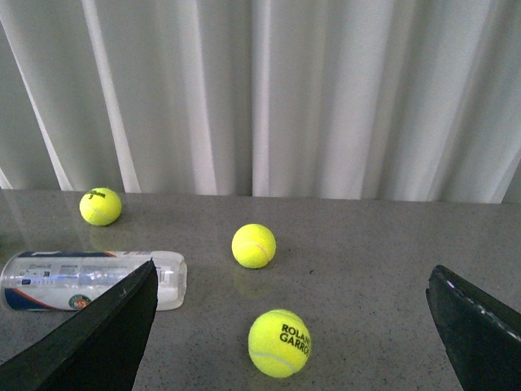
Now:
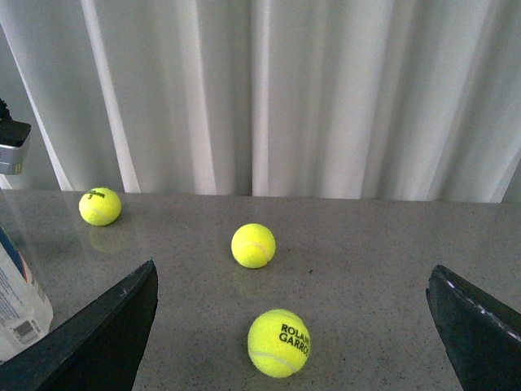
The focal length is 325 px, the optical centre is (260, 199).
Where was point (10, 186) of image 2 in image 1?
[11, 186]
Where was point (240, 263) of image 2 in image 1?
[241, 263]
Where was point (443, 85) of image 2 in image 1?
[443, 86]
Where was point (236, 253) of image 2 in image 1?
[236, 253]
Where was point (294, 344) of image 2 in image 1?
[294, 344]
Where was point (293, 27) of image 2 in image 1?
[294, 27]
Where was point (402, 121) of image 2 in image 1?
[402, 122]
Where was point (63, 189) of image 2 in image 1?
[63, 189]
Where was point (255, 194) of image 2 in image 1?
[255, 194]
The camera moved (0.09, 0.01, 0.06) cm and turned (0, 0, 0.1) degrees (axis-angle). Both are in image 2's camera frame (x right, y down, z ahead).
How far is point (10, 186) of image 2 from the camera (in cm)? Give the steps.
Match in image 1: (11, 186)
Lens distortion: small
Corrected for the turn = (11, 186) rotated by (0, 0, -0.1) degrees = (11, 186)
Shift in x = 11 - 10 = 1 px, too small to triangulate
Estimated depth ≈ 71.6 cm
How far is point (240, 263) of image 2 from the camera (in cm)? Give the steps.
Match in image 1: (241, 263)
Lens distortion: small
Corrected for the turn = (241, 263) rotated by (0, 0, -0.1) degrees = (241, 263)
Shift in x = 241 - 240 = 1 px, too small to triangulate
Estimated depth ≈ 49.4 cm
